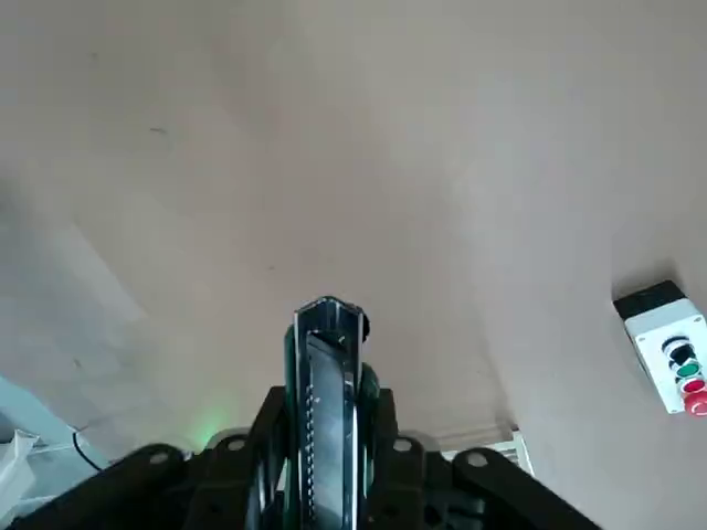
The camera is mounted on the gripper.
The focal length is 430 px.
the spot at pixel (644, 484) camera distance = 74.0 centimeters.
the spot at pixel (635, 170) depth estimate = 43.5 centimeters.
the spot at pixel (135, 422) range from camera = 74.7 centimeters.
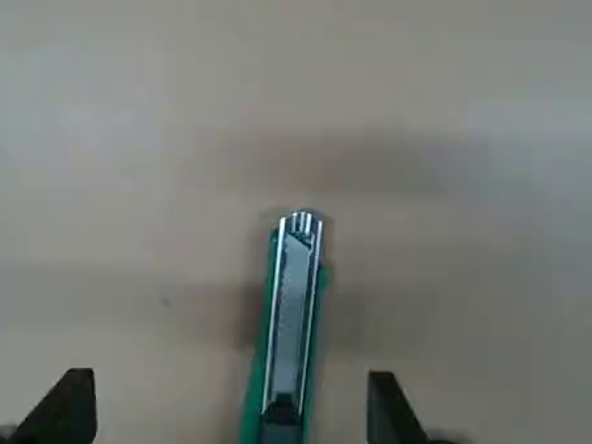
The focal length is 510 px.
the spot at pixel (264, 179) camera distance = 25.5 centimeters.
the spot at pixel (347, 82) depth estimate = 25.2 centimeters.
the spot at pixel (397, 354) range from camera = 27.4 centimeters.
